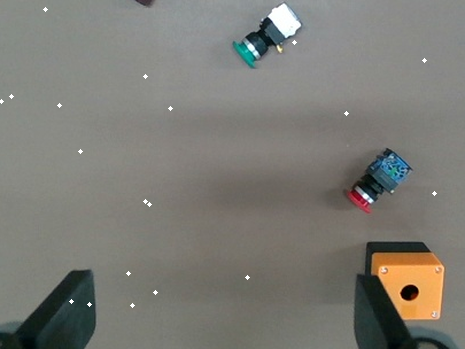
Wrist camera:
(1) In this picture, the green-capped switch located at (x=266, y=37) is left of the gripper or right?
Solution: right
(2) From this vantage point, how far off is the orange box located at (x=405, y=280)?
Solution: approximately 0.521 m
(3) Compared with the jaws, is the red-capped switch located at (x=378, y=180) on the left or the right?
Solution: right
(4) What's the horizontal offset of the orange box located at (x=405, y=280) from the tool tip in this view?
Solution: 0.188 m to the right
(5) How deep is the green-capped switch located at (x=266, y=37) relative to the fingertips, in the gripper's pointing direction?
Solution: approximately 0.362 m
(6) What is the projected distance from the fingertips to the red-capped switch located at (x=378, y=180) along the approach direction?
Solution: approximately 0.367 m
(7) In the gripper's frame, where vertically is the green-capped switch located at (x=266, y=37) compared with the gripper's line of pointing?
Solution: 0.115 m up
